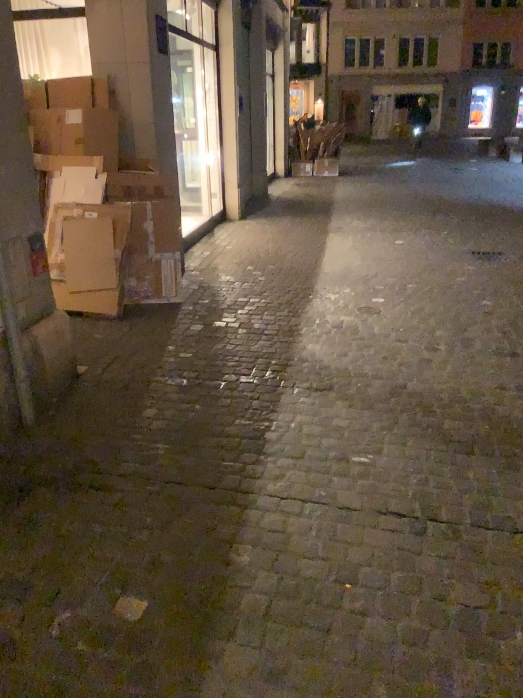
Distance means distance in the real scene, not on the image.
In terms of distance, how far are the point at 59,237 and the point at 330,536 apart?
330cm

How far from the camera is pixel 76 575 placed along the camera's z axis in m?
1.91

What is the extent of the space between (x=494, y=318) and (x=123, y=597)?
3.44 m

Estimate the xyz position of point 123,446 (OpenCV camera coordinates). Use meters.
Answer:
(-0.62, 0.44, 2.67)

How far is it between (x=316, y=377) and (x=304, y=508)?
1.21 metres

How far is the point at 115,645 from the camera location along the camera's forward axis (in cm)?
166

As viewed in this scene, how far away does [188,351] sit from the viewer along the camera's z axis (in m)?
3.74

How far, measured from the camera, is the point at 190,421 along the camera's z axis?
2.90m

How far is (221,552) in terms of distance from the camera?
2.02 metres

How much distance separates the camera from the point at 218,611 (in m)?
1.78

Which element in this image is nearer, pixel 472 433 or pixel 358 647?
pixel 358 647

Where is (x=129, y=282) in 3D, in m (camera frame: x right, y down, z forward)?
(-1.05, -0.53, 4.72)

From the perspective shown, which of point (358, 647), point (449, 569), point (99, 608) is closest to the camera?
point (358, 647)

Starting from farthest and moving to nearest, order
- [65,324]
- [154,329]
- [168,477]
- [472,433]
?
[154,329], [65,324], [472,433], [168,477]

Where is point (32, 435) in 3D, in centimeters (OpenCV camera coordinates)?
(-106, 40, 275)

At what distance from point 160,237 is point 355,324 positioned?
69.4 inches

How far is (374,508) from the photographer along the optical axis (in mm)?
2257

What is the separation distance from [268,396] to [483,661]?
173 centimetres

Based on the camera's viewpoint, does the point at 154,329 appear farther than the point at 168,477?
Yes

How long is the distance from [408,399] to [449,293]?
6.92 ft

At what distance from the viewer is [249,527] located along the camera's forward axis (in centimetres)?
215

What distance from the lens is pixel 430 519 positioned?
2.19 metres

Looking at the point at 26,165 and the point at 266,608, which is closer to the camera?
the point at 266,608
